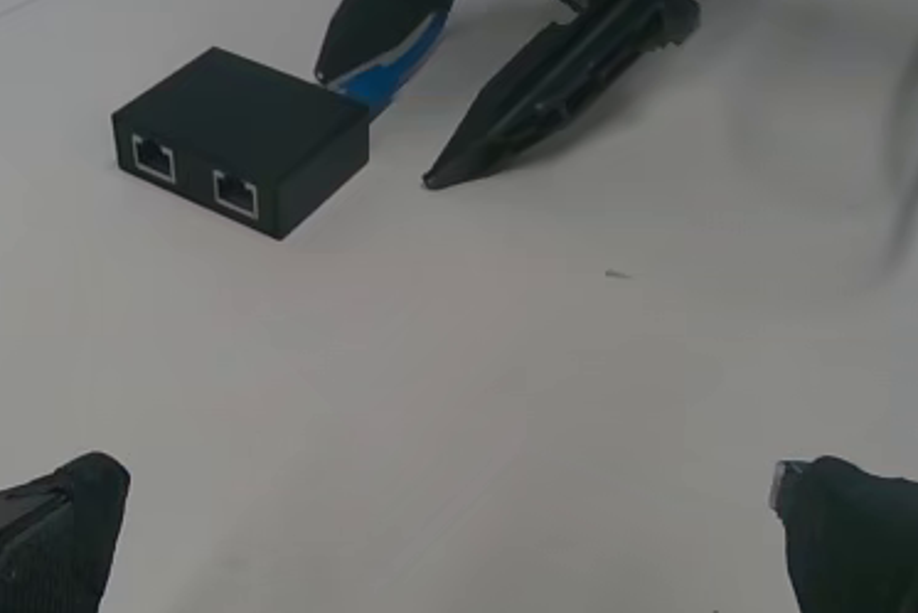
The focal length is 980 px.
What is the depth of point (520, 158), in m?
0.282
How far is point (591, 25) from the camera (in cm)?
25.0
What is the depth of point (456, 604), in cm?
18.0
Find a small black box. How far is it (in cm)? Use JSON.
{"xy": [239, 136], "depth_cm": 24.6}
